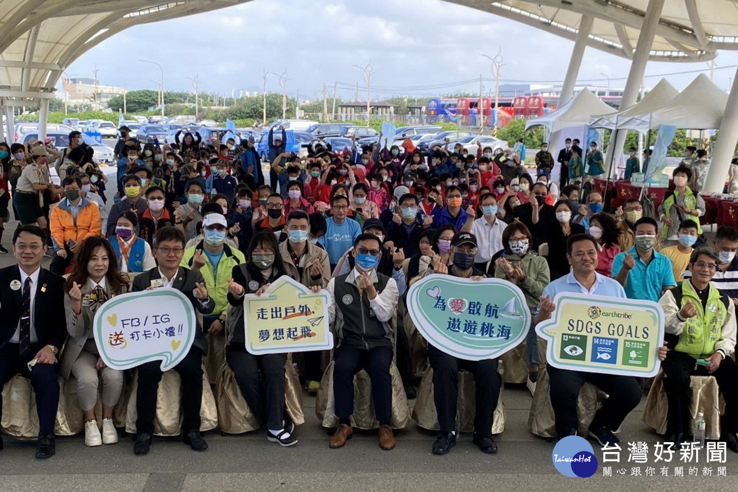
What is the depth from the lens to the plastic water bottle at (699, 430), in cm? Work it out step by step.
Edges: (699, 411), (699, 445)
Actual size across the view ≈ 23.0 cm
Size in pixels = 445 - 411 = 34 px
Focal length ≈ 740 px
Distance from the camera = focal length × actual size / size in pixels = 740 × 23.0 / 34 = 500.6 cm
